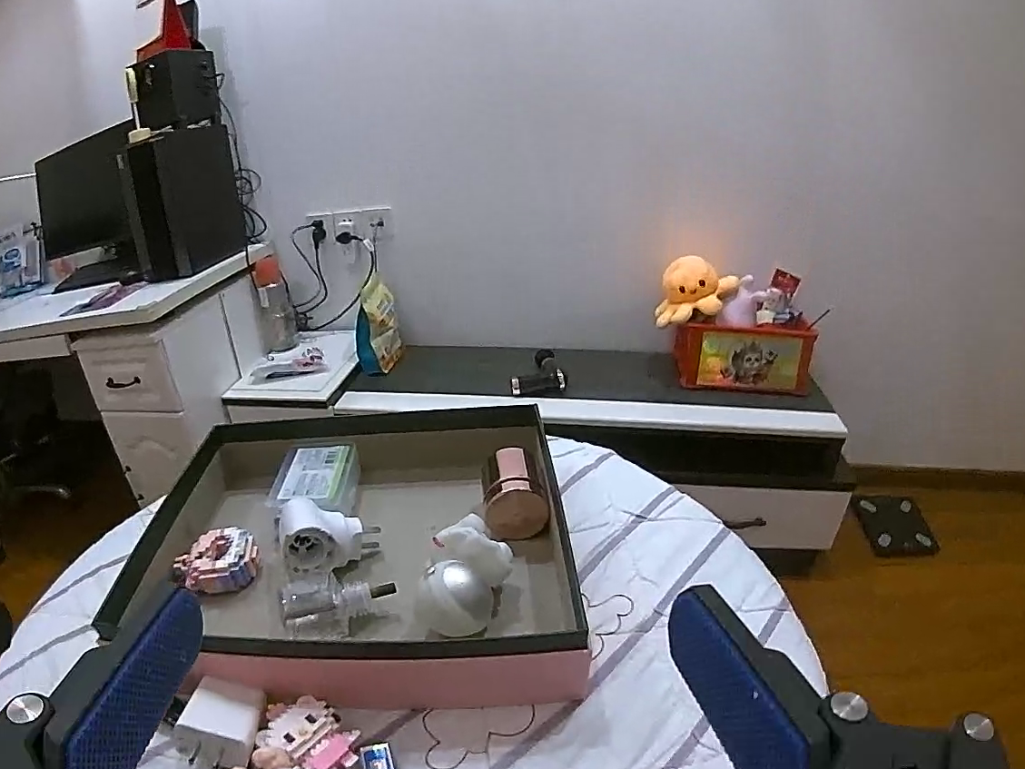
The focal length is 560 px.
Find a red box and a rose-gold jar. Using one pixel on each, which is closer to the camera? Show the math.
Red box: pixel (712, 356), depth ≈ 114.3 cm
Rose-gold jar: pixel (515, 496), depth ≈ 37.0 cm
Depths: 37.0 < 114.3
Answer: rose-gold jar
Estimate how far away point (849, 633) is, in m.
0.958
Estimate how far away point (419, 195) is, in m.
1.335
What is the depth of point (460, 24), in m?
1.081
